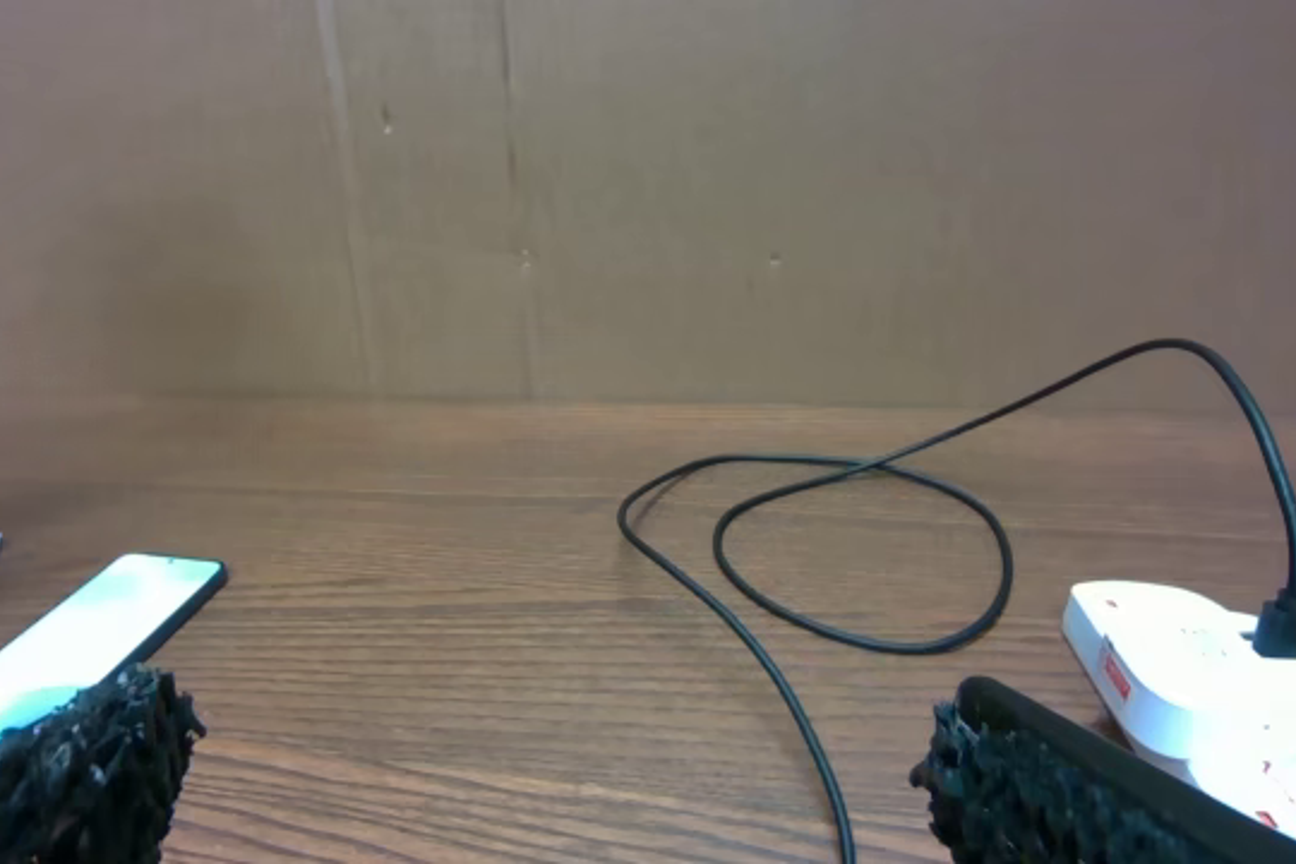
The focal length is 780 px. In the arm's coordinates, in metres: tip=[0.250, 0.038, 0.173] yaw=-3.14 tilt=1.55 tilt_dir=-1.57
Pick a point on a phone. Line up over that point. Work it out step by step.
Phone: at (128, 610)
Where the gripper would land: below the image
Error right in the image: about -0.249 m
Error up in the image: about 0.255 m
Image right, in the arm's axes = (cos(yaw), sin(yaw)) = (cos(-3.14), sin(-3.14)) = (-1.000, -0.002)
Image up, in the arm's axes = (-sin(yaw), cos(yaw)) = (0.002, -1.000)
Move = error right * image right + error up * image up = -0.249 * (-1.000, -0.002) + 0.255 * (0.002, -1.000) = (0.250, -0.255) m
Target = tip + move = (0.250, 0.038) + (0.250, -0.255) = (0.500, -0.217) m
Distance to move = sqrt(0.250^2 + (-0.255)^2) = 0.357 m
Lined up before moving (within 0.02 m)? 0.357 >= 0.02, so no
